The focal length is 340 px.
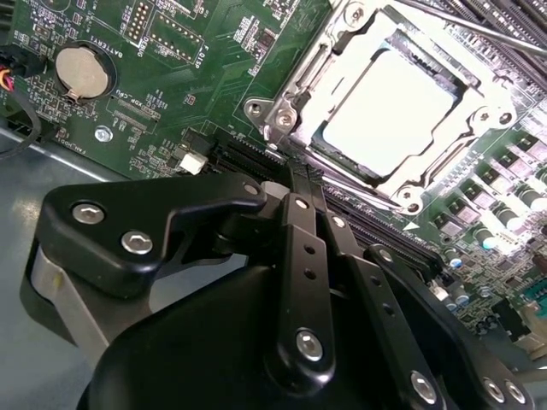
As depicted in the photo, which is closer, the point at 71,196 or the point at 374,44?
the point at 71,196

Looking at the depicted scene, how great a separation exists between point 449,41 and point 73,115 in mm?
158

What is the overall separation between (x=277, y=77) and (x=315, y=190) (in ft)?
0.161

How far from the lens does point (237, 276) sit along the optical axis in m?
0.083

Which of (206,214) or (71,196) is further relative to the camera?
(206,214)

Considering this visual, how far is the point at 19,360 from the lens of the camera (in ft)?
0.769

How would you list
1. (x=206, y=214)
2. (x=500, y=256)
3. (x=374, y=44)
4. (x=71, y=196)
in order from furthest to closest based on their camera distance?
(x=500, y=256) > (x=374, y=44) > (x=206, y=214) > (x=71, y=196)

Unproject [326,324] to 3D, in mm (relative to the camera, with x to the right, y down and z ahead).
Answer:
(11, 25, 69)

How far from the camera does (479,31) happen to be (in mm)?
126

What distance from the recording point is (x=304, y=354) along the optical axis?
61 mm

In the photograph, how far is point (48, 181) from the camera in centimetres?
14.8

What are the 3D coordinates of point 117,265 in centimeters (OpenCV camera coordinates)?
(-3.0, 1.2, 6.6)

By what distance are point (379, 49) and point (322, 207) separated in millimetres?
63

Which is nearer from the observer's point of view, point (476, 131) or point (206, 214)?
point (206, 214)

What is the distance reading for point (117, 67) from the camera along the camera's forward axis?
0.450ft

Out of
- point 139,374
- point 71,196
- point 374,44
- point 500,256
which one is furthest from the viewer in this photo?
point 500,256

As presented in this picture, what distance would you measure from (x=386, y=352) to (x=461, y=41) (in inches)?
4.75

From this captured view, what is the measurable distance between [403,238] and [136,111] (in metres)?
0.146

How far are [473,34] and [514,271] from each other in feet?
0.465

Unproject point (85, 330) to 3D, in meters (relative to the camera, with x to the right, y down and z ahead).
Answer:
(-0.036, 0.025, 0.065)

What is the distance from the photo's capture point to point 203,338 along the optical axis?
0.064 metres

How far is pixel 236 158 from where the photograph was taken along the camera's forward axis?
0.156 m

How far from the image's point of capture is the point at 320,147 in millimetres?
151
